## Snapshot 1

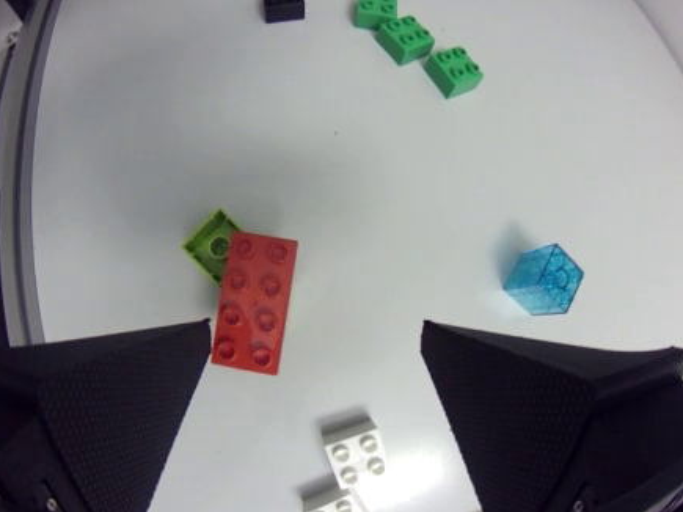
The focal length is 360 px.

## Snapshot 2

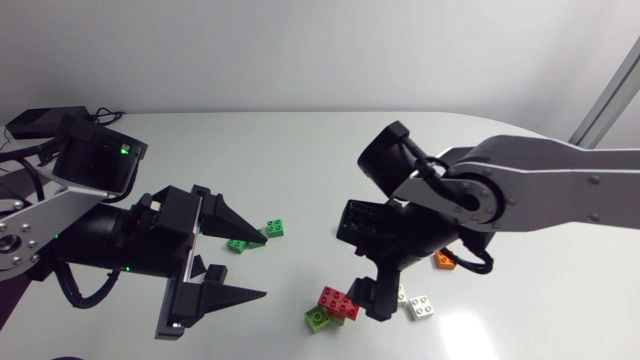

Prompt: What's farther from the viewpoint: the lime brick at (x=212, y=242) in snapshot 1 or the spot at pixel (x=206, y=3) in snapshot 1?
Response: spot at pixel (x=206, y=3) in snapshot 1

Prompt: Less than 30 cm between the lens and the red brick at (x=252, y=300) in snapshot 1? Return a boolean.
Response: true

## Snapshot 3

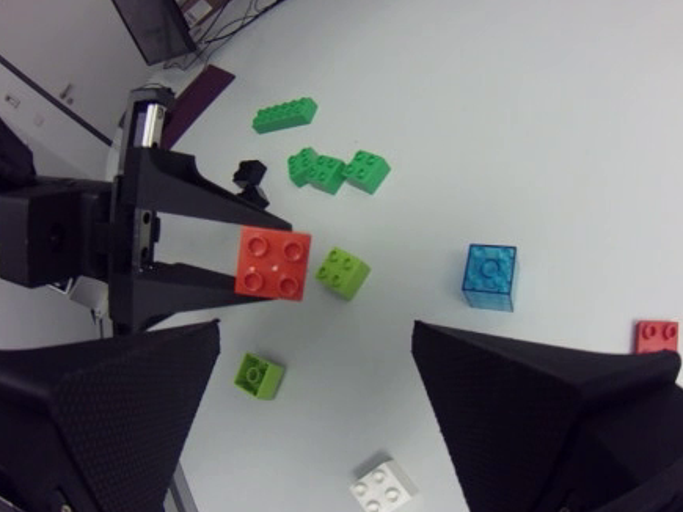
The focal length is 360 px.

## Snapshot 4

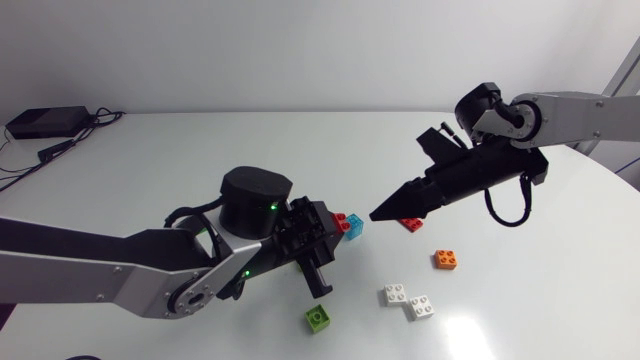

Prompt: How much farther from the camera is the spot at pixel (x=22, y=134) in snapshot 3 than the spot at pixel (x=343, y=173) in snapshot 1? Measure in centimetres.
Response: 155.5

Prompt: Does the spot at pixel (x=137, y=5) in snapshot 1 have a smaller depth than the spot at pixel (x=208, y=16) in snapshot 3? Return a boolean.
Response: true

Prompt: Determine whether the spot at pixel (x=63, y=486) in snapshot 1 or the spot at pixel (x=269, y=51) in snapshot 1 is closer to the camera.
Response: spot at pixel (x=63, y=486) in snapshot 1

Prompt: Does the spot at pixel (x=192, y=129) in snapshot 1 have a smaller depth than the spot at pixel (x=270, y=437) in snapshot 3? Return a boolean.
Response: true

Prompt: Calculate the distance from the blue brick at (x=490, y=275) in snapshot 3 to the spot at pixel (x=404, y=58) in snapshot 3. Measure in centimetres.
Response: 31.8

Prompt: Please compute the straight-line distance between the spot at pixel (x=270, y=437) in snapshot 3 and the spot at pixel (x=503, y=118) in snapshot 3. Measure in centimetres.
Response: 34.5

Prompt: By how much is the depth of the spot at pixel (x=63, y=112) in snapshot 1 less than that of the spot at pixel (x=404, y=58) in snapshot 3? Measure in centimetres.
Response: 18.5

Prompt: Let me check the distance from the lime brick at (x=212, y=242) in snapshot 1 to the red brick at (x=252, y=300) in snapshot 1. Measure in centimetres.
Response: 5.1

